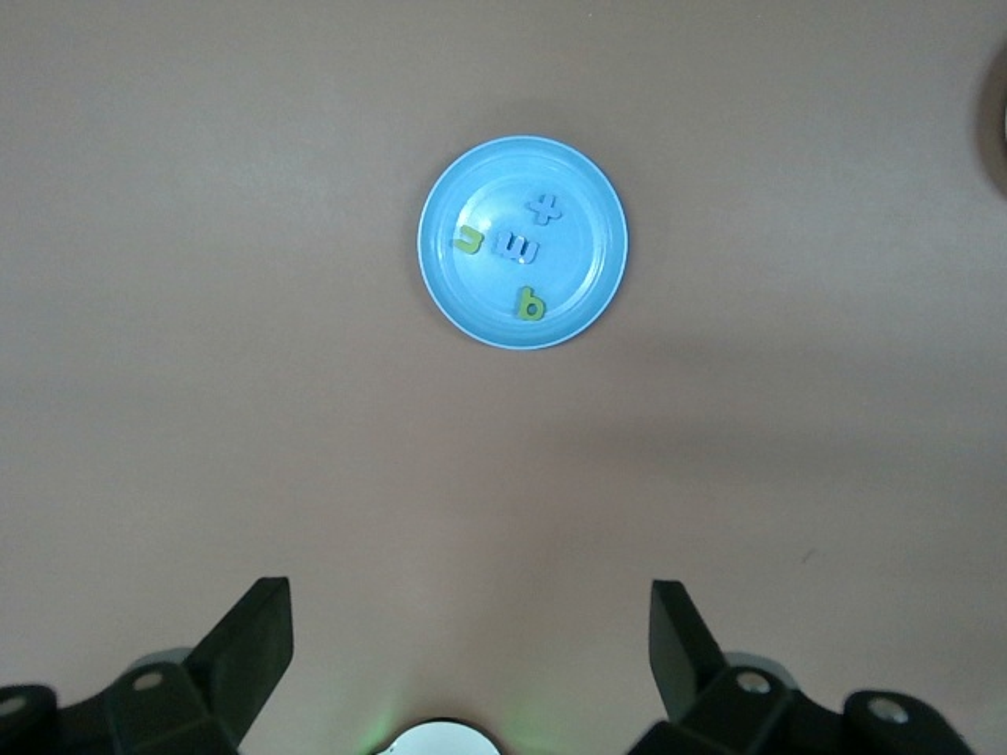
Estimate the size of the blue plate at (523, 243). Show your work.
Physical size: about 20.0 cm
Edges: (523, 136), (523, 348)
Apparent size = 348 - 136 = 212 px
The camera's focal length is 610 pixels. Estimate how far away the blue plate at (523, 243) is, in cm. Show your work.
Depth = focal length * physical size / apparent size = 610 * 20.0 / 212 = 57.5 cm
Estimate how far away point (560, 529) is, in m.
0.668
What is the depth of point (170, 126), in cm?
58.5
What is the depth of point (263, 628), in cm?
13.4
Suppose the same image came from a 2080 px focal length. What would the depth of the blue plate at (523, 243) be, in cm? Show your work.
Depth = focal length * physical size / apparent size = 2080 * 20.0 / 212 = 196.2 cm
